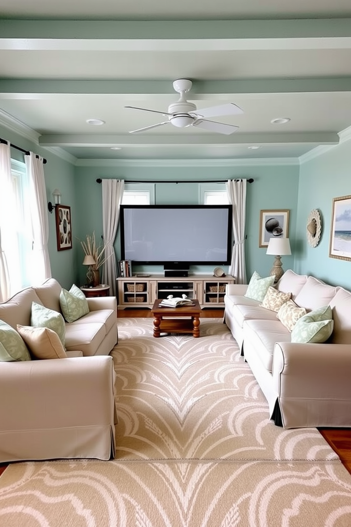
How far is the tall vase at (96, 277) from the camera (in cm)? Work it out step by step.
Endpoints: (96, 269), (96, 286)
Actual size ~ 29.8 cm
Size in pixels = 286 - 269 = 17 px
Focal length ~ 290 px
Depth = focal length * actual size / size in pixels = 290 * 29.8 / 17 = 508.4 cm
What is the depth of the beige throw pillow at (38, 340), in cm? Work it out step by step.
Endpoints: (17, 325), (66, 357)
Actual size ~ 40.3 cm
Size in pixels = sqrt((66 - 17)**2 + (357 - 325)**2) = 59 px
Depth = focal length * actual size / size in pixels = 290 * 40.3 / 59 = 198.1 cm
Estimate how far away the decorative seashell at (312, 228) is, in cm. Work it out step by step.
Endpoints: (313, 218), (312, 237)
Actual size ~ 29.3 cm
Size in pixels = sqrt((313 - 312)**2 + (237 - 218)**2) = 19 px
Depth = focal length * actual size / size in pixels = 290 * 29.3 / 19 = 447.2 cm
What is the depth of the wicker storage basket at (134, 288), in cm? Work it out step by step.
Endpoints: (126, 287), (146, 287)
Actual size ~ 35.3 cm
Size in pixels = 146 - 126 = 20 px
Depth = focal length * actual size / size in pixels = 290 * 35.3 / 20 = 511.9 cm
